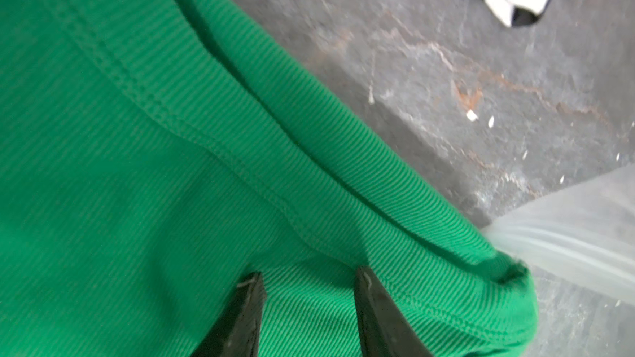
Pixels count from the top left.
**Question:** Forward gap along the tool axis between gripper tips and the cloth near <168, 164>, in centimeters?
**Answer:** About 1 centimeter.

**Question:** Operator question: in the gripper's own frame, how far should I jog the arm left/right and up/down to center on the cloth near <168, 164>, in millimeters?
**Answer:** Move the gripper 47 millimeters to the left and 48 millimeters up.

